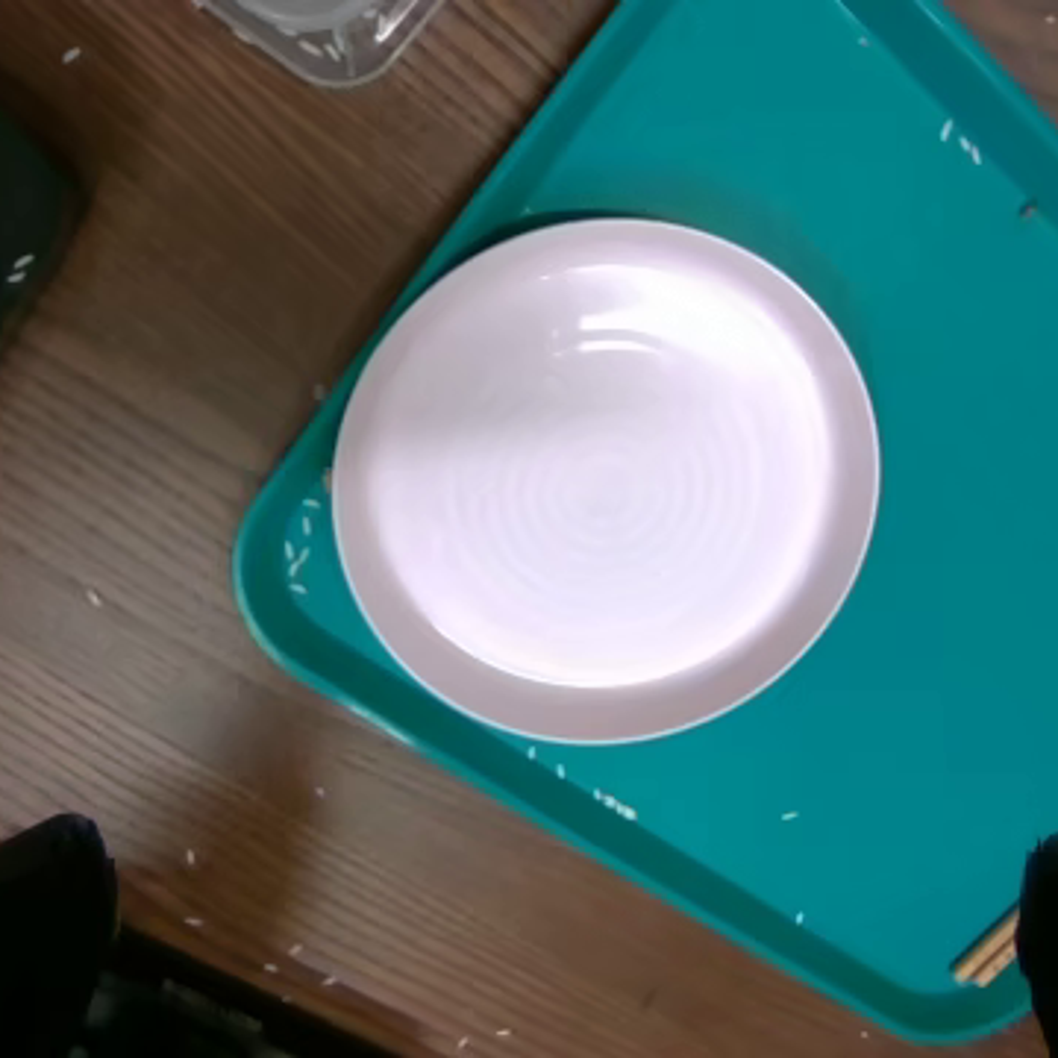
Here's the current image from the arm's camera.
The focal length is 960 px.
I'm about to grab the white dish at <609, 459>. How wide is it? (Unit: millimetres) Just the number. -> 191
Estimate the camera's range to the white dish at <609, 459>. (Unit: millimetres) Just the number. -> 337
